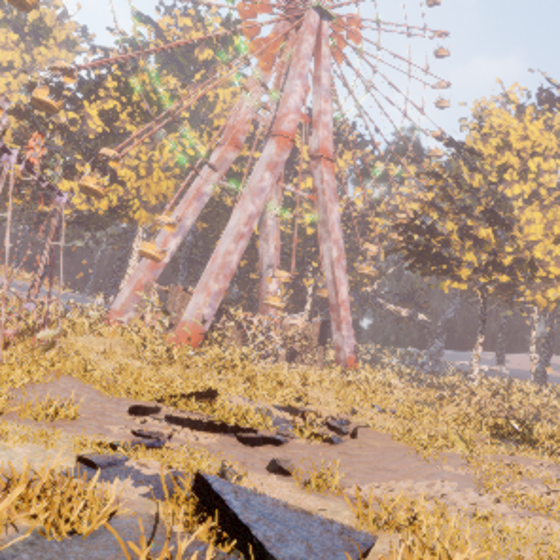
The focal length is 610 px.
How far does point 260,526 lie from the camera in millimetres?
5788

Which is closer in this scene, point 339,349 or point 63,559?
point 63,559

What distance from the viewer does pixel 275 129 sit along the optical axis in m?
41.4

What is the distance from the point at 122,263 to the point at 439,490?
6907cm

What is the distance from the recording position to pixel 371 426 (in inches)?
721

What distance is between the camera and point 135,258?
7957cm

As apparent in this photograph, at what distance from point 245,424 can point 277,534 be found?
9.01m

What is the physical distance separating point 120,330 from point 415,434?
1671 cm

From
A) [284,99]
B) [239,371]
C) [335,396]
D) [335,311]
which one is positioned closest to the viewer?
[335,396]

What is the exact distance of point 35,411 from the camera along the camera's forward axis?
11898 mm

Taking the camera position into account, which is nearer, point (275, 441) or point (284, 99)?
point (275, 441)

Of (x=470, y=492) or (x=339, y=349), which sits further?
(x=339, y=349)

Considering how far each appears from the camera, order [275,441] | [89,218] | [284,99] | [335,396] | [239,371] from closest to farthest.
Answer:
[275,441] → [335,396] → [239,371] → [284,99] → [89,218]

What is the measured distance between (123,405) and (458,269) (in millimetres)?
27312

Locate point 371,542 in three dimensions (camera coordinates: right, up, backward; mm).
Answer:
(931, -2480, -6416)

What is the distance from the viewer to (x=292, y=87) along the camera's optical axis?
41887 millimetres

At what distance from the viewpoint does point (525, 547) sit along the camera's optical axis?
7031 millimetres

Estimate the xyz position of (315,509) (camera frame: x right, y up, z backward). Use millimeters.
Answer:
(488, -2817, -8325)

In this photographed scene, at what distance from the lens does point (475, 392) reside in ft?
127

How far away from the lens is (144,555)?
14.4 ft

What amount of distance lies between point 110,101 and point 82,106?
6.75 feet

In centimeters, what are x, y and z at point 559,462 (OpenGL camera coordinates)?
(718, -450, -1602)

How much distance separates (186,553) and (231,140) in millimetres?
42241
